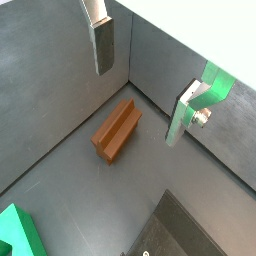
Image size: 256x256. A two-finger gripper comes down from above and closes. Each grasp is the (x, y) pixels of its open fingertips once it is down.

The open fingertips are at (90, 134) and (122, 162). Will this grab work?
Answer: Yes

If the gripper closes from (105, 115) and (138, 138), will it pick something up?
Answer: Yes

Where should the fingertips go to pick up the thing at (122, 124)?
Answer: [[103, 116], [134, 148]]

